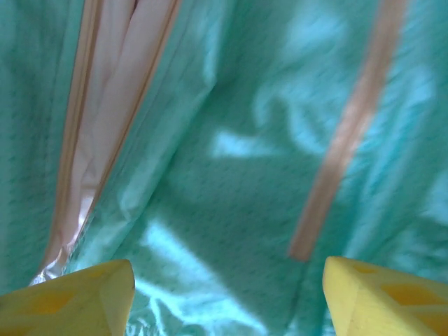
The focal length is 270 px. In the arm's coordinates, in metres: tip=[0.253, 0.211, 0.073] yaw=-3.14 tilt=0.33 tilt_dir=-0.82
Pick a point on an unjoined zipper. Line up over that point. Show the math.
Unjoined zipper: at (89, 12)
Going straight down, the gripper lands at: (251, 213)
Error right in the image ≈ -0.083 m
Error up in the image ≈ 0.105 m
Image right, in the arm's axes = (cos(yaw), sin(yaw)) = (cos(-3.14), sin(-3.14)) = (-1.000, -0.002)
Image up, in the arm's axes = (-sin(yaw), cos(yaw)) = (0.002, -1.000)
Move = error right · image right + error up · image up = -0.083 · (-1.000, -0.002) + 0.105 · (0.002, -1.000) = (0.083, -0.105) m
New position = tip + move = (0.253, 0.211) + (0.083, -0.105) = (0.336, 0.106) m
Distance to move = √(0.083² + (-0.105)²) = 0.134 m
Lined up already (within 0.02 m)? 0.134 ≥ 0.02, so no
